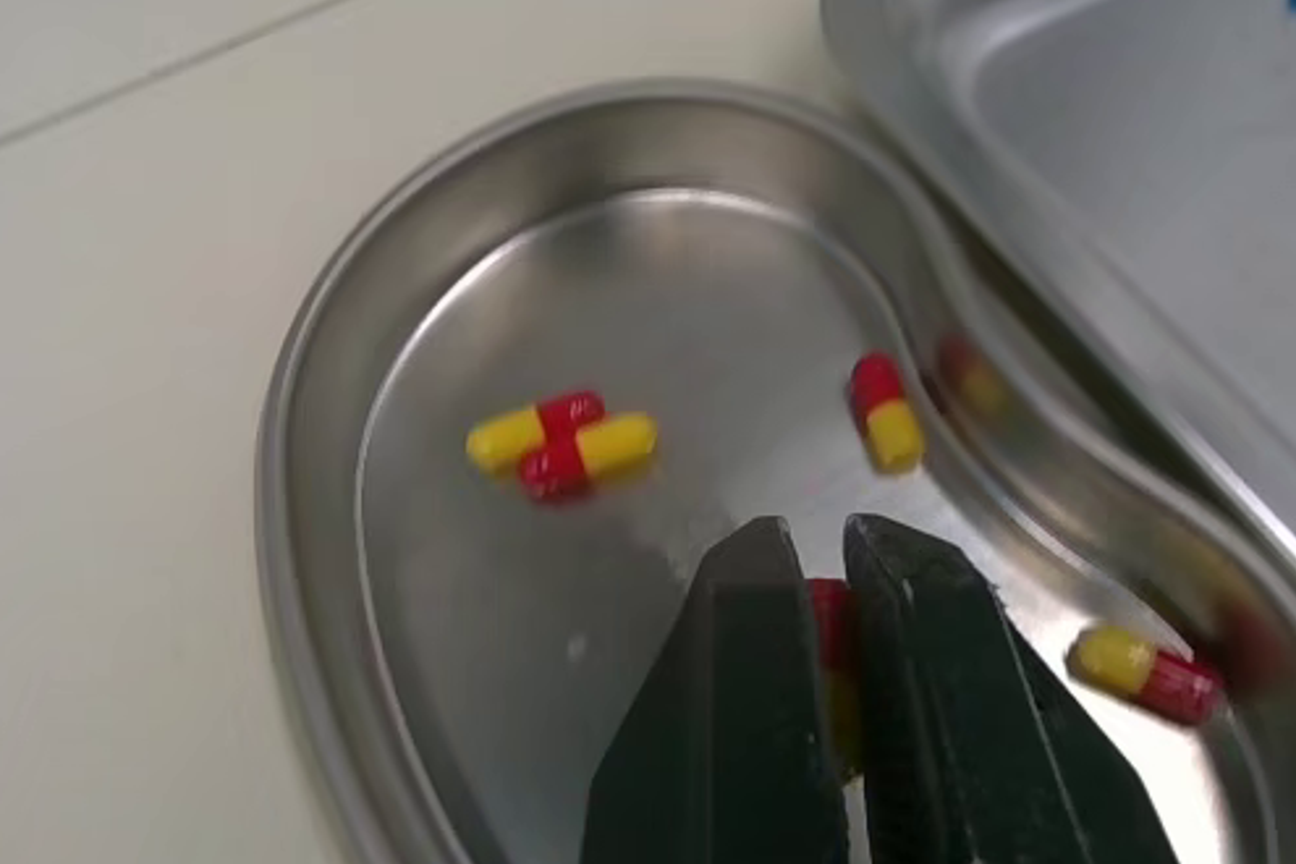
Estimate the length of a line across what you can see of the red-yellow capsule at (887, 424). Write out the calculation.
Actual size ≈ 1.9 cm
Endpoints: (863, 359), (905, 469)
Apparent size = sqrt((905 - 863)^2 + (469 - 359)^2) = 118 px
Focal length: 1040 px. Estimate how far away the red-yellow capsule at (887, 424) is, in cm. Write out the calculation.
Depth = focal length * actual size / apparent size = 1040 * 1.9 / 118 = 16.7 cm
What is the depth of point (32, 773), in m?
0.15
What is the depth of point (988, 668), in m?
0.07
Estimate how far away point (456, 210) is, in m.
0.17
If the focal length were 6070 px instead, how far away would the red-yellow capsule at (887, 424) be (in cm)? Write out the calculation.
Depth = focal length * actual size / apparent size = 6070 * 1.9 / 118 = 97.7 cm
